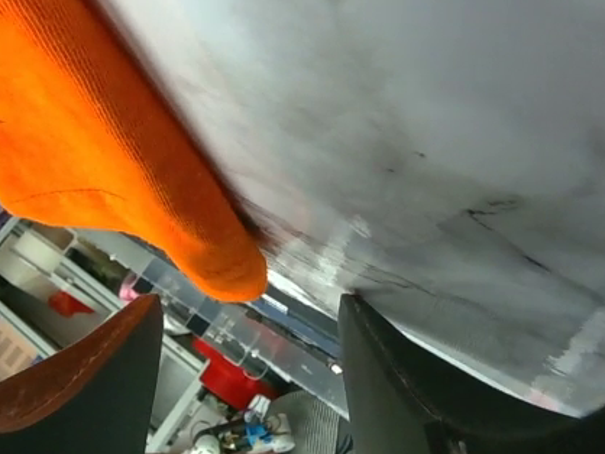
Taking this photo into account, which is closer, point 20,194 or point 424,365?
point 424,365

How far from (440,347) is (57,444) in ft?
0.304

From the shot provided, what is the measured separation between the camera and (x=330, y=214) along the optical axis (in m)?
0.103

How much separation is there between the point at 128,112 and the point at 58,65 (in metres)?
0.014

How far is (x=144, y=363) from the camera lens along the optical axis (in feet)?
0.414

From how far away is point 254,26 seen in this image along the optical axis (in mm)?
63

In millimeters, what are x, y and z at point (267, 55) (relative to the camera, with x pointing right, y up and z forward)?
(-4, 20, 67)

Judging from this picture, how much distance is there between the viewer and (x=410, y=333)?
145 mm

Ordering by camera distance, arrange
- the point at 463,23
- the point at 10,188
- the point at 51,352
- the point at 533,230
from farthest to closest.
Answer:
1. the point at 51,352
2. the point at 10,188
3. the point at 533,230
4. the point at 463,23

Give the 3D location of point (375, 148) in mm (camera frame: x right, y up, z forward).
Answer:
(9, 10, 71)

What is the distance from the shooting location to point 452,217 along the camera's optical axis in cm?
7.5

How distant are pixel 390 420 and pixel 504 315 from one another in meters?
0.025

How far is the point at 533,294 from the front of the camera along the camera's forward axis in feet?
0.265

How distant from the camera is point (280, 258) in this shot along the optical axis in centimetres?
16.3

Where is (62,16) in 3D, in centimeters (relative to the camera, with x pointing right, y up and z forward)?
(-3.6, 3.1, 8.3)

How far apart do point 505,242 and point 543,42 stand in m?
0.035

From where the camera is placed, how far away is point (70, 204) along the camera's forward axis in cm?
17.0

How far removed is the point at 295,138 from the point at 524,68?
0.042 metres

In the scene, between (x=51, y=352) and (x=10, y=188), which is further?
(x=51, y=352)

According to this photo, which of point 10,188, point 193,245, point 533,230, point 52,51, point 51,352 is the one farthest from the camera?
point 51,352

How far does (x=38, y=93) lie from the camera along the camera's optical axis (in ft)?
0.390

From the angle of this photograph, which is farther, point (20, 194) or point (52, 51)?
point (20, 194)

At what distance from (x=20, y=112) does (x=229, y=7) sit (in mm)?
97
